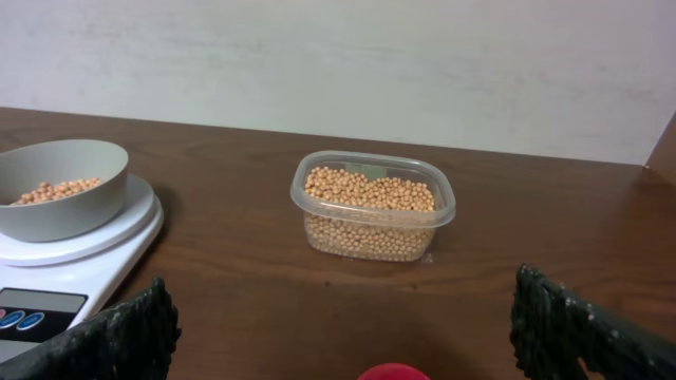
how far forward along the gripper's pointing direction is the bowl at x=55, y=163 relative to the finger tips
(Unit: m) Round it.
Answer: 0.24m
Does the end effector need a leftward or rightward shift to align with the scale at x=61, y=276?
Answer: Left
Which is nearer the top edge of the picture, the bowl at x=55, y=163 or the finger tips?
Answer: The bowl at x=55, y=163
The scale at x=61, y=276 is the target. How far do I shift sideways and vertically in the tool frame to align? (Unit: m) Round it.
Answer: 0.22m left and 0.11m down
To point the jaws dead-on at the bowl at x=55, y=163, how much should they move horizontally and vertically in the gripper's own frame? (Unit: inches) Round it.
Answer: 11in left and 2in down
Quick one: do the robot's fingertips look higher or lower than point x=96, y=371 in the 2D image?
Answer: Higher
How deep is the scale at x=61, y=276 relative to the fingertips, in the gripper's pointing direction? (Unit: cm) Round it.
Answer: 15cm
